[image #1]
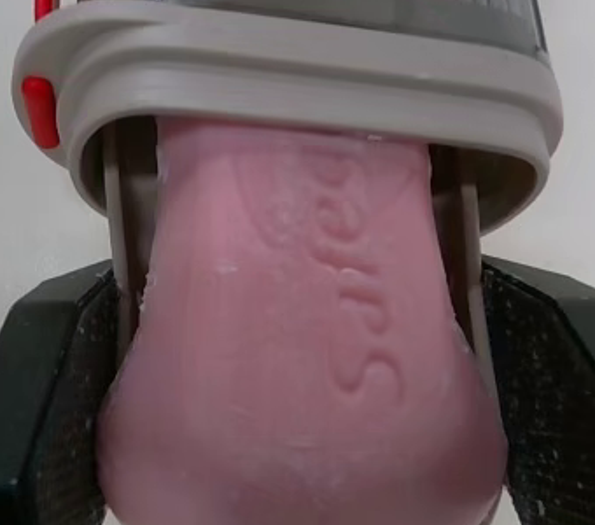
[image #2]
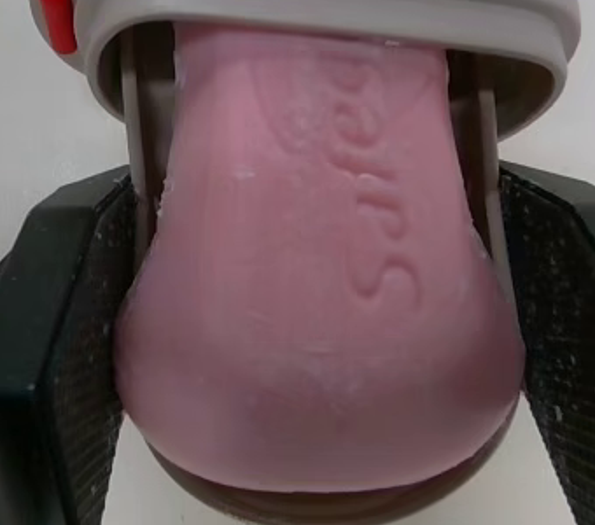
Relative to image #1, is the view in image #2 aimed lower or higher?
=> lower
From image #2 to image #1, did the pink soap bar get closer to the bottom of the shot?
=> yes
